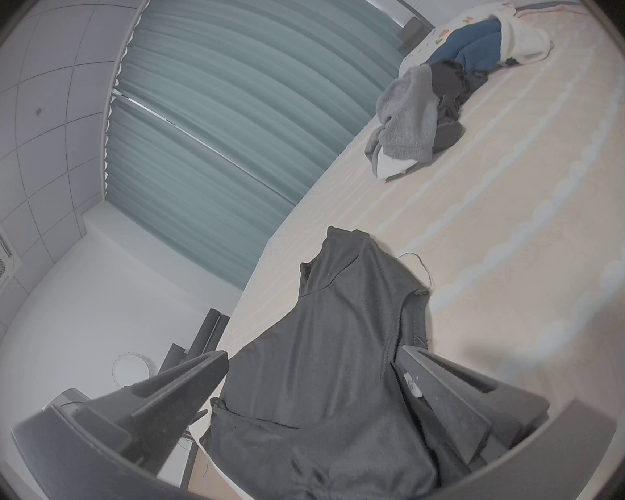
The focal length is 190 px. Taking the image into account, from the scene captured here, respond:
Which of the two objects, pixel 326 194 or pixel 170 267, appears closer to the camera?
pixel 326 194

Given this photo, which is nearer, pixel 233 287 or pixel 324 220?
pixel 324 220

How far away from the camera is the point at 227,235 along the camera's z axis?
2111mm

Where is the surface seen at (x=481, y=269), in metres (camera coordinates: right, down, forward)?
(0.138, 0.014, 0.121)

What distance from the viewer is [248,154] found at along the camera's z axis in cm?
151.7

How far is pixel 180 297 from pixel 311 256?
8.117 feet

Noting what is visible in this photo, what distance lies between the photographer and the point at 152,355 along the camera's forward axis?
5.192 feet

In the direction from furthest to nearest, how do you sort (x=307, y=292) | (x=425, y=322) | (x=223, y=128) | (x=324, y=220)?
(x=223, y=128) → (x=324, y=220) → (x=307, y=292) → (x=425, y=322)

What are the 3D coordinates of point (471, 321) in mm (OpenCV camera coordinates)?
(118, 51, 108)

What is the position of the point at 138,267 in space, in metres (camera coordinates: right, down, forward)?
(-2.337, 0.205, 1.937)

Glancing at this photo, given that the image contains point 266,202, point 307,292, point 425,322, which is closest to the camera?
point 425,322

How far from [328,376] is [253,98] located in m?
1.768

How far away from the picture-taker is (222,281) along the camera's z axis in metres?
2.595

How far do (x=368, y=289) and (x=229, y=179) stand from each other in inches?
72.90

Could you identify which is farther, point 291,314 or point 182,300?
point 182,300

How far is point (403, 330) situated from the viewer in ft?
0.472

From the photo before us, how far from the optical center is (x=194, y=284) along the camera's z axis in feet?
7.525

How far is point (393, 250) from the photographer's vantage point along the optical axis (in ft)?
0.754

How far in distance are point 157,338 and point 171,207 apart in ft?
5.282

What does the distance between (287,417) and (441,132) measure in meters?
0.457

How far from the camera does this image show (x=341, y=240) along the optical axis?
35.1cm

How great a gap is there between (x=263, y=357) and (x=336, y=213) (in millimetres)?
392

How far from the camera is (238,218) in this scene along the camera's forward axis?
194.9cm
